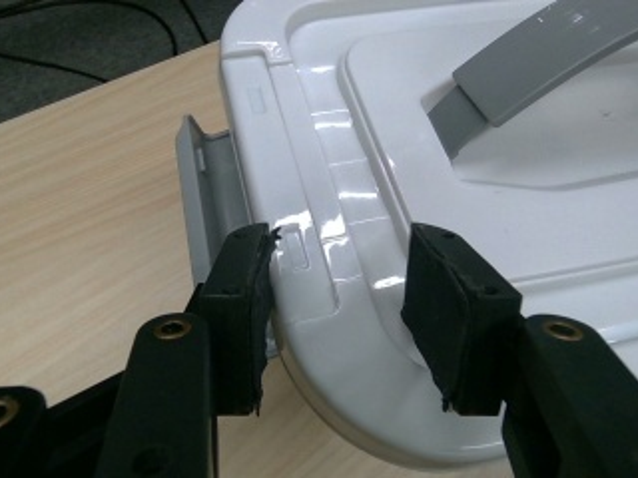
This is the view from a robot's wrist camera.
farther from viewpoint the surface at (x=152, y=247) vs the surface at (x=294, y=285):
surface at (x=152, y=247)
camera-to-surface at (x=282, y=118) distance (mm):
153
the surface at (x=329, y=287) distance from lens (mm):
110
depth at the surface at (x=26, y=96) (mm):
1096
